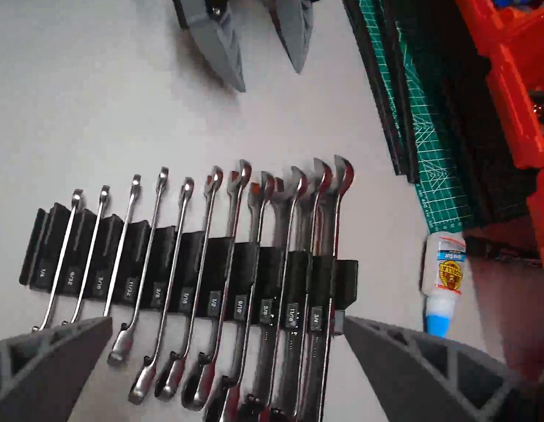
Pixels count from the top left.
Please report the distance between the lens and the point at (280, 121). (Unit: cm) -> 31.5
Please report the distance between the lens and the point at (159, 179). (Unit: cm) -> 26.0
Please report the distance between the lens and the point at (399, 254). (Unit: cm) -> 31.4
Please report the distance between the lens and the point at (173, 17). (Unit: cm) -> 31.2
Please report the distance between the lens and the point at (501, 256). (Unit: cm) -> 33.2
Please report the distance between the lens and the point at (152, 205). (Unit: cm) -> 25.7
